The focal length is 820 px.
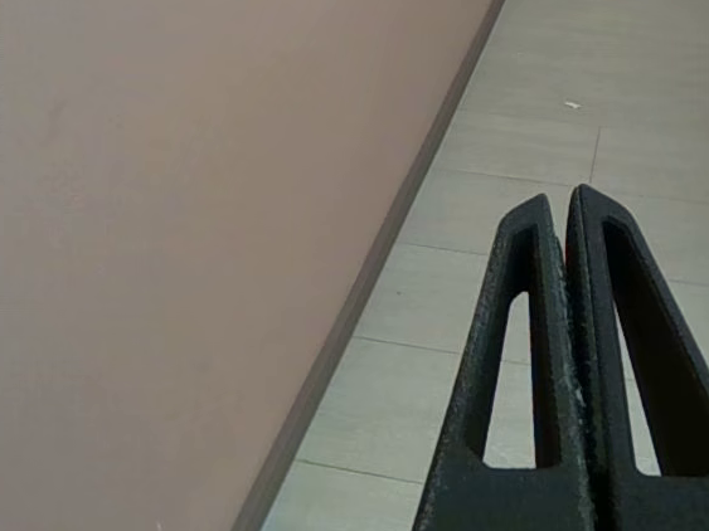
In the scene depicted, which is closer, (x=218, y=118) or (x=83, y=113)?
(x=83, y=113)

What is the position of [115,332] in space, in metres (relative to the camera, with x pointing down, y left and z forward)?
(0.045, 0.157, 0.588)

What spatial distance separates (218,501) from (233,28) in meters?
0.42

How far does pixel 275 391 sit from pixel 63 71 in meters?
0.47

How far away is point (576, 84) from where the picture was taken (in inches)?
61.42

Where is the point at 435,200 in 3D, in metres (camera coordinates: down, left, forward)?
(-0.102, -0.130, 1.297)

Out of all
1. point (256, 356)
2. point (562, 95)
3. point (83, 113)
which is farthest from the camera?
point (562, 95)

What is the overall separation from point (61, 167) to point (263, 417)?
1.386ft

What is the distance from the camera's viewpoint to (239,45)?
2.285 feet

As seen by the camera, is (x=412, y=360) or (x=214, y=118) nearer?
(x=214, y=118)

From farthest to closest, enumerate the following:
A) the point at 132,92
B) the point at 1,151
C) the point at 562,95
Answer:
the point at 562,95
the point at 132,92
the point at 1,151

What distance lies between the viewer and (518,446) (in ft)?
2.90

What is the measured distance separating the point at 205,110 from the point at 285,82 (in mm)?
151

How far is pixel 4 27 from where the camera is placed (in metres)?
0.45

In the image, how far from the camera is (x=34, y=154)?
19.09 inches

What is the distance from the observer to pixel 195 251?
2.228 ft

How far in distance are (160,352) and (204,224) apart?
10.8 cm

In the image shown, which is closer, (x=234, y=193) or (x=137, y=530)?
(x=137, y=530)

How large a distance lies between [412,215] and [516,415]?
440 millimetres

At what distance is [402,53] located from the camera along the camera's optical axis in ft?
3.77

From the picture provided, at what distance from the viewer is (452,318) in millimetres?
1093

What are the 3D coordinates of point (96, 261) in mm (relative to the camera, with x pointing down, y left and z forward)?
(-3, 159, 554)

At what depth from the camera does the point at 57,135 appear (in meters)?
0.50
